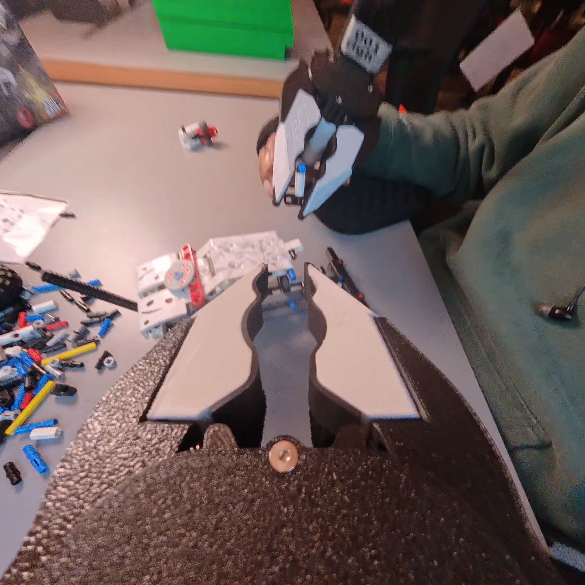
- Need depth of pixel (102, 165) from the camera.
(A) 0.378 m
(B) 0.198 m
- A
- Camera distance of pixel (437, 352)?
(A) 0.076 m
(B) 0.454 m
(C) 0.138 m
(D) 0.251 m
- D
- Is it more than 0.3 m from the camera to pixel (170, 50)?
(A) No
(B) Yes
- B
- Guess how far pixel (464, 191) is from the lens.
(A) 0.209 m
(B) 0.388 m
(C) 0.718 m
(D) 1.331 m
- B
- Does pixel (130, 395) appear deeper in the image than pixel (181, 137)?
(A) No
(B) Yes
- A
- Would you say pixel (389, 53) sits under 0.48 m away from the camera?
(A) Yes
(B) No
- A
